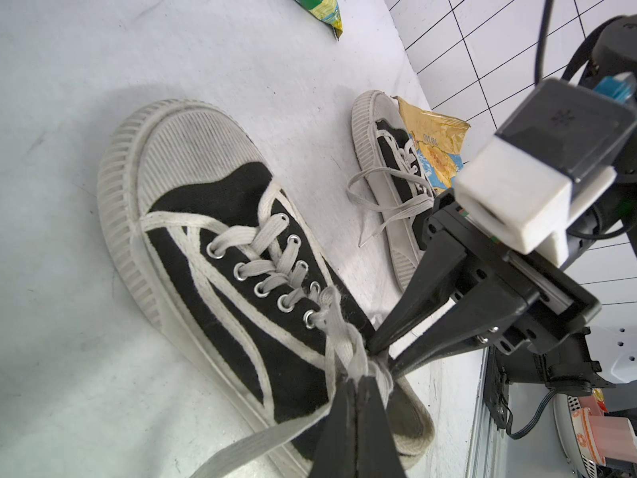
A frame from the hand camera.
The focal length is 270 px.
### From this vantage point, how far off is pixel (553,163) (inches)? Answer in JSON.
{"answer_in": 2.6}

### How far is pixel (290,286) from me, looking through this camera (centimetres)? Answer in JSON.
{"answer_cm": 14.4}

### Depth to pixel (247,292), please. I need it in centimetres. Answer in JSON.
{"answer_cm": 13.6}

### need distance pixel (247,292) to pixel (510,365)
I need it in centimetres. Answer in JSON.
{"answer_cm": 47.6}

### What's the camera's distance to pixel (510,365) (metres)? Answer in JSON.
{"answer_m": 0.412}

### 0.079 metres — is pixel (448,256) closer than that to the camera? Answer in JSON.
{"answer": false}

